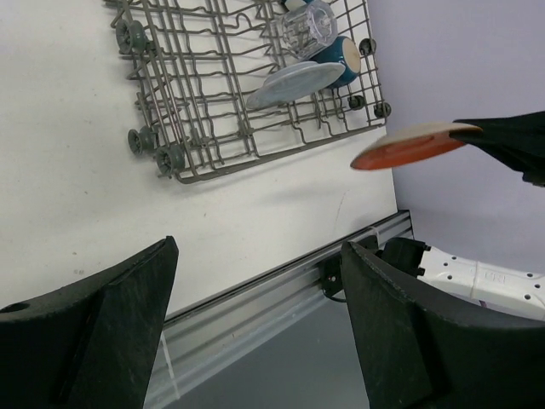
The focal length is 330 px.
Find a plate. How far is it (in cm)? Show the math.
Location: (295, 81)
Opposite edges: (247, 100), (341, 64)
Size in pixels = √((341 - 247)² + (100 - 64)²) = 101 px
Physical size ≈ 13.5 cm
Depth = focal length · physical size / size in pixels = 330 · 13.5 / 101 = 44.1 cm
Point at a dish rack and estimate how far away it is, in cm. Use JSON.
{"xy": [201, 54], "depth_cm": 45.5}
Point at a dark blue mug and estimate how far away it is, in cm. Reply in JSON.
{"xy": [343, 51], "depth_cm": 56.3}
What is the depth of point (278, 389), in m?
0.527
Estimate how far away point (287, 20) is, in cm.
50.9
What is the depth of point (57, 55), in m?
0.342
